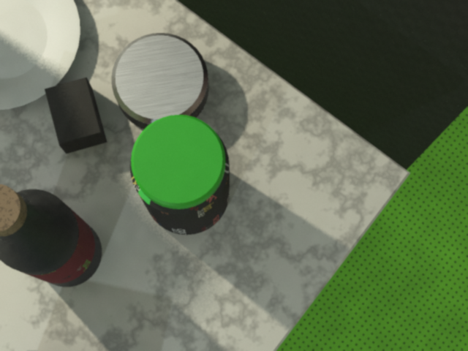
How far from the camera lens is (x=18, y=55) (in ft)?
2.515

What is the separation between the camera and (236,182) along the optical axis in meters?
0.747

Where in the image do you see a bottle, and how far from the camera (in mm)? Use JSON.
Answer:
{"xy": [46, 238], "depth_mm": 569}

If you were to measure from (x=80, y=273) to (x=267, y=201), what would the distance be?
0.176 meters

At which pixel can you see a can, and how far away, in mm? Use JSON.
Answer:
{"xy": [159, 79], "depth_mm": 730}

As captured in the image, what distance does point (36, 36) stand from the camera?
771 mm

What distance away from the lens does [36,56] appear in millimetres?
767

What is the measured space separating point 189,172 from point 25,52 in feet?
0.819

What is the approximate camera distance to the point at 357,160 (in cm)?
75.2

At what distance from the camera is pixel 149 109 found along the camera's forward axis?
724 mm

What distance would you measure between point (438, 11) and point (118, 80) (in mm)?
293

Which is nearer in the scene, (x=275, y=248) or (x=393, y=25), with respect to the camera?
(x=275, y=248)

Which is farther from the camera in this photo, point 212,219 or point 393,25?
point 393,25

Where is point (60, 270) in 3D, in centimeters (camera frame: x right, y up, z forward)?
(-13.0, -7.1, 62.4)

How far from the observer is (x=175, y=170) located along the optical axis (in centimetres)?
61.0

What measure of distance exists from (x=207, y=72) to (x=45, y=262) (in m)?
0.239

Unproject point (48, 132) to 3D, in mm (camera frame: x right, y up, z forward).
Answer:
(-168, 39, 756)

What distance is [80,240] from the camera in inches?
24.67

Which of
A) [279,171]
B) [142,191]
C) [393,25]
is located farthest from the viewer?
[393,25]
